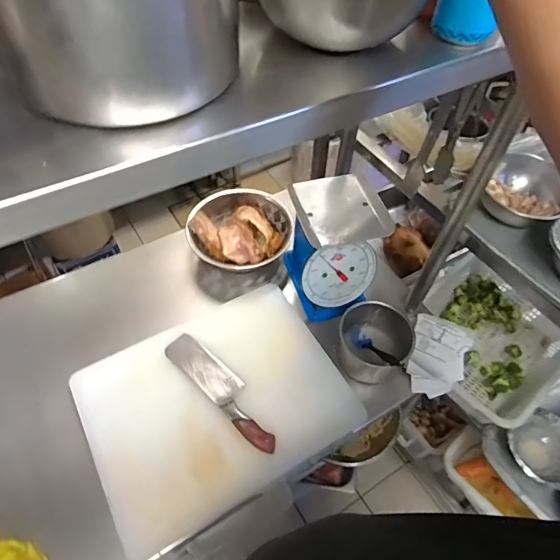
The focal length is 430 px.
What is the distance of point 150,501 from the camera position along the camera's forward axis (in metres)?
0.688

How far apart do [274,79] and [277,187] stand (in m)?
1.935

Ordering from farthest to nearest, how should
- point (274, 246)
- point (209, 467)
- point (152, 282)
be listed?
point (152, 282)
point (274, 246)
point (209, 467)

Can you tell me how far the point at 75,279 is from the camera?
3.424 feet

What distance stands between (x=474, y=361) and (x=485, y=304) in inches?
7.04

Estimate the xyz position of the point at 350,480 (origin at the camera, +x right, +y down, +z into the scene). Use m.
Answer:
(0.208, 0.590, 1.277)

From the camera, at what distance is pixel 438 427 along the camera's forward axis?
1424mm

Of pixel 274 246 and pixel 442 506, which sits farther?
pixel 442 506

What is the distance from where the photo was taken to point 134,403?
76.5cm

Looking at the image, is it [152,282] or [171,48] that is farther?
[152,282]

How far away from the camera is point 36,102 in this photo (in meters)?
0.309

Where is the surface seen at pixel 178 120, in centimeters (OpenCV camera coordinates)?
(-8.3, -13.0, 35.4)

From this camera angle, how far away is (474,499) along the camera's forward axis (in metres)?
1.061

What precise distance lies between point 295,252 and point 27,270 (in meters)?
1.406

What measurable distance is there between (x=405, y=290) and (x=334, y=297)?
0.183 meters

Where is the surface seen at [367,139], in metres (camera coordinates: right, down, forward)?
(0.190, -0.306, 0.942)

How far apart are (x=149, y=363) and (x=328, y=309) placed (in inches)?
14.77

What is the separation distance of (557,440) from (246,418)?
2.419 feet

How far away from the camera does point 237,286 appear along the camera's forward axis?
3.194 ft

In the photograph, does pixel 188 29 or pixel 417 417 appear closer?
pixel 188 29

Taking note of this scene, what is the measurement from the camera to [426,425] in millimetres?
1401

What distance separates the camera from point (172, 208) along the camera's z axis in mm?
2232

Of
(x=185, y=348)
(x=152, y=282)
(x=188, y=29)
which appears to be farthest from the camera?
(x=152, y=282)
